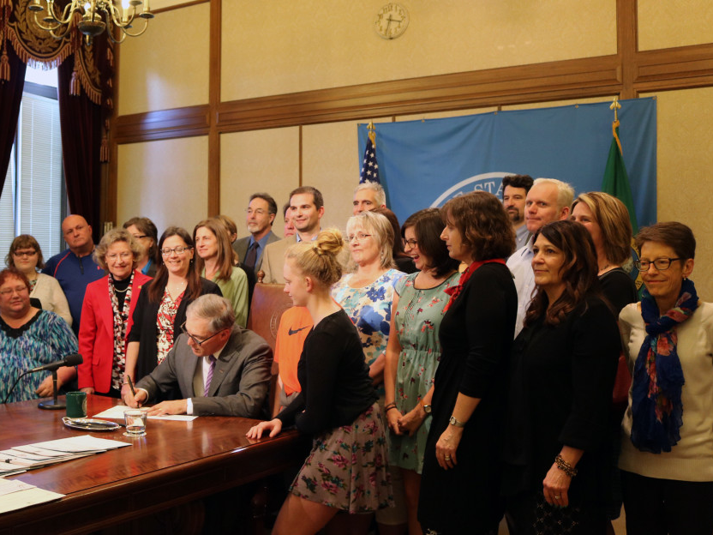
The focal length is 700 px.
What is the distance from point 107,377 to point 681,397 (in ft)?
9.35

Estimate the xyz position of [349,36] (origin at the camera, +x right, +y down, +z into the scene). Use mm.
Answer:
(-66, -2037, 6164)

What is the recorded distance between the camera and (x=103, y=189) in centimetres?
747

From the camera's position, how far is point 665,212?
5012 millimetres

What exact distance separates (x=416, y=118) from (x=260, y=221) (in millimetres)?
1794

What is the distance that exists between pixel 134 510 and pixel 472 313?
1.14 metres

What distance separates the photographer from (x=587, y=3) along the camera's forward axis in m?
5.23

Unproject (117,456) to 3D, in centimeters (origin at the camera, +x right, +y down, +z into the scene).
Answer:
(-75, 59, 218)

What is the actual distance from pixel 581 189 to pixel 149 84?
4562 mm

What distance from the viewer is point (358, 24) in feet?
20.1

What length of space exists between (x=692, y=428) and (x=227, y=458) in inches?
55.4

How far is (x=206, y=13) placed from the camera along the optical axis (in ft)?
22.8

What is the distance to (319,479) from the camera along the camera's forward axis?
2394mm

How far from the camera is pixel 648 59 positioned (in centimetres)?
503

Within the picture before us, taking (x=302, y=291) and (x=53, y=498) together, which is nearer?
(x=53, y=498)

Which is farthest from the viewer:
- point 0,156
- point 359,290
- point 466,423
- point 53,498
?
point 0,156

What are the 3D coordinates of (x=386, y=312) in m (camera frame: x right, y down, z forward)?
(0.13, 0.19, 2.99)

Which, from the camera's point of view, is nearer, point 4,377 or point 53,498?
point 53,498

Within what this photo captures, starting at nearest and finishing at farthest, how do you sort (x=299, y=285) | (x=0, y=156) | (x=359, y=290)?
(x=299, y=285)
(x=359, y=290)
(x=0, y=156)

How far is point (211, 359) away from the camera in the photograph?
2.94m

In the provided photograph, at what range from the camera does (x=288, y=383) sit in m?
2.81

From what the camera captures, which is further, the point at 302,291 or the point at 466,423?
the point at 302,291

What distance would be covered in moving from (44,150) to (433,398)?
5.92 m
